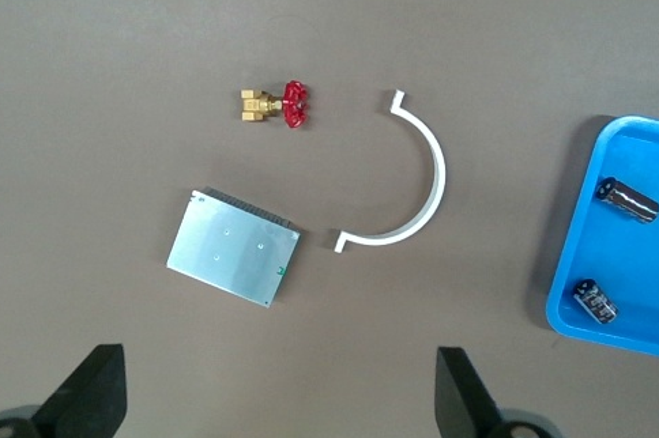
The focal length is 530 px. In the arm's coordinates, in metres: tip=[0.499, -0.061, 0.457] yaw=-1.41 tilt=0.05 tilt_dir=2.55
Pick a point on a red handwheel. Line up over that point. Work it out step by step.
Red handwheel: pixel (296, 101)
Going straight down, the gripper lands at: (319, 178)
Gap right in the picture ≈ -0.023 m
Gap up in the picture ≈ 0.090 m
Picture right, in the arm's axes = (cos(yaw), sin(yaw)) = (cos(-1.41), sin(-1.41)) = (0.160, -0.987)
Picture up, in the arm's axes = (-sin(yaw), cos(yaw)) = (0.987, 0.160)
Move = gap right × picture right + gap up × picture up = -0.023 × (0.160, -0.987) + 0.090 × (0.987, 0.160) = (0.085, 0.037) m
New position = tip + move = (0.499, -0.061) + (0.085, 0.037) = (0.584, -0.024) m
Length of the move = √(0.085² + 0.037²) = 0.093 m
Already lined up (within 0.02 m)? 0.093 ≥ 0.02, so no
